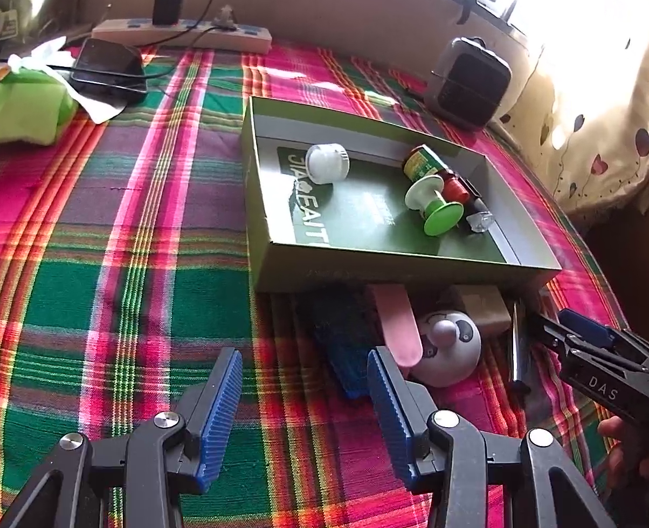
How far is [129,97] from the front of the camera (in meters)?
0.217

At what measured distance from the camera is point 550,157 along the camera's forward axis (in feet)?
1.826

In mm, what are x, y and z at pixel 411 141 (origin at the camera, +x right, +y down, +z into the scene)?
(77, -108, 271)

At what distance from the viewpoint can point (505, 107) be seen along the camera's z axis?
1.964 feet

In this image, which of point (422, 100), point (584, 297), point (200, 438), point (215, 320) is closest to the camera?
point (200, 438)

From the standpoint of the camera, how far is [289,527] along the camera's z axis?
9.7 centimetres

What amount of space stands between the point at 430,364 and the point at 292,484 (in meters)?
0.085

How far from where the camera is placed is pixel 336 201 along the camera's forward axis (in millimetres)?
218

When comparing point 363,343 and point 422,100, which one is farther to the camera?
point 422,100

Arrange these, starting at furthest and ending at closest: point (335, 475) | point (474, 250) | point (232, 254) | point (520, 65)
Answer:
point (520, 65)
point (474, 250)
point (232, 254)
point (335, 475)

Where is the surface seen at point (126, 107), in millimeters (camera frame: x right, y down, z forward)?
(-162, -132, 217)

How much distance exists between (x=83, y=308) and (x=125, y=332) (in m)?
0.025

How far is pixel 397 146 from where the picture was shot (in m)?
0.272

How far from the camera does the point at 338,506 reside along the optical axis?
107 mm

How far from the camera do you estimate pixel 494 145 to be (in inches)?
18.78

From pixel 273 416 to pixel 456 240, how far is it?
0.189m

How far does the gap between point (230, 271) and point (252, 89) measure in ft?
0.737

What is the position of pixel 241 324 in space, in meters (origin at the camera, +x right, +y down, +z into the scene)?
(-0.037, 0.028, 0.145)

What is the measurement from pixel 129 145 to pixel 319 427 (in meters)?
0.212

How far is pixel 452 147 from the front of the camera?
0.284 meters

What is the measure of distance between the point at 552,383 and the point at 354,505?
0.574 feet

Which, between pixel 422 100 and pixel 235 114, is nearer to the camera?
pixel 235 114

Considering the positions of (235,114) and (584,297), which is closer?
(235,114)
